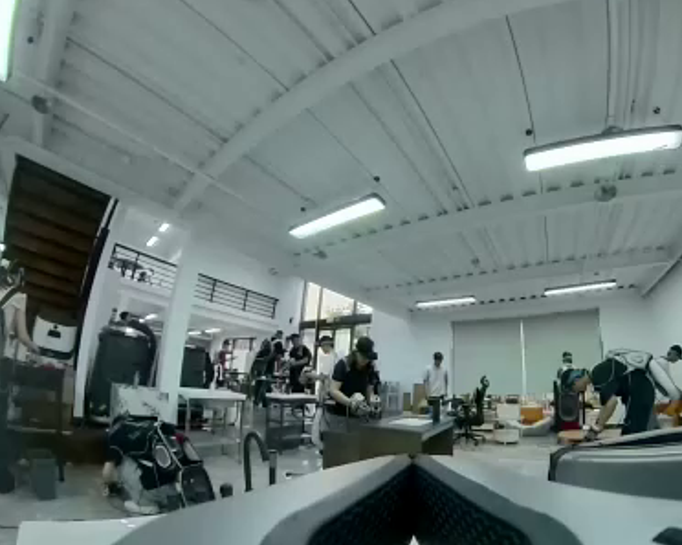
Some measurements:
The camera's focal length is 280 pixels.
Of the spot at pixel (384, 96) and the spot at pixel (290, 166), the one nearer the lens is the spot at pixel (384, 96).
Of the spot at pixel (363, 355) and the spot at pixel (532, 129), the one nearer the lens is the spot at pixel (532, 129).
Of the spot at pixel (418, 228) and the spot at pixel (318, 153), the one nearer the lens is the spot at pixel (318, 153).
